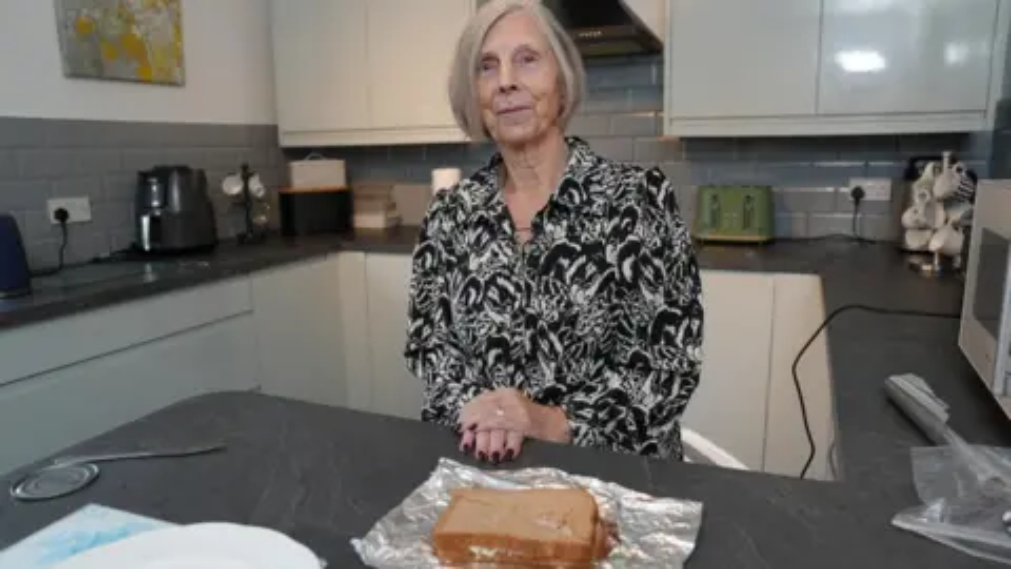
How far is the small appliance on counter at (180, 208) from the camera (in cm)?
241.8
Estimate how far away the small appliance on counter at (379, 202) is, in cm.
315.0
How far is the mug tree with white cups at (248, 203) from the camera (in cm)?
293.1
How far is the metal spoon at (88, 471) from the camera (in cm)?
87.5
